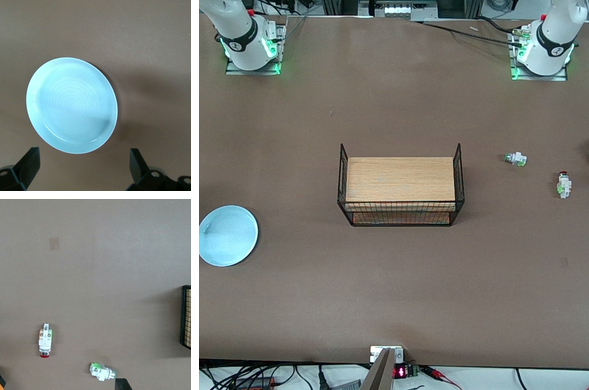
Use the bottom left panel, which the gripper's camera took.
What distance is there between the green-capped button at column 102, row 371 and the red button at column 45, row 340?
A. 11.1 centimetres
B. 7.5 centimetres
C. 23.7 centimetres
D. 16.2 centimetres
D. 16.2 centimetres

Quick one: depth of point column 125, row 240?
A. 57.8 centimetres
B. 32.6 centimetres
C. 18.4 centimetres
A. 57.8 centimetres

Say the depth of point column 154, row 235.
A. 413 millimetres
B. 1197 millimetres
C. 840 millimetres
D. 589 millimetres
D. 589 millimetres

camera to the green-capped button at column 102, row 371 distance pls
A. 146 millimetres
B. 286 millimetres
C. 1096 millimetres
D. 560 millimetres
D. 560 millimetres

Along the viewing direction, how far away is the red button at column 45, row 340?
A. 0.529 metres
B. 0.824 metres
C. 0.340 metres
A. 0.529 metres

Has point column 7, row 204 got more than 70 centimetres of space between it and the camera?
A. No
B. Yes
A. No

